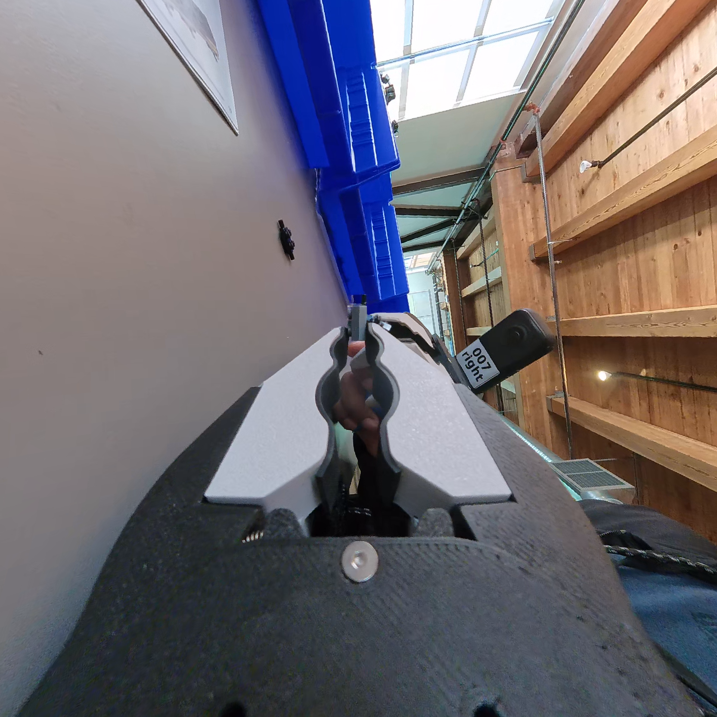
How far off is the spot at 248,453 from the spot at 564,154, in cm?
Looks like 559.8 cm.
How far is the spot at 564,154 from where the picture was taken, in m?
Close to 4.050 m.
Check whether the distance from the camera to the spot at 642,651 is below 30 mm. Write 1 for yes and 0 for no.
0
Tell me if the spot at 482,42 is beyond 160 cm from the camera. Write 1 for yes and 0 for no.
1
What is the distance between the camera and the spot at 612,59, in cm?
The camera is 275.6 cm from the spot at 612,59.
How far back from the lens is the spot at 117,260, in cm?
Approximately 8.1 cm.
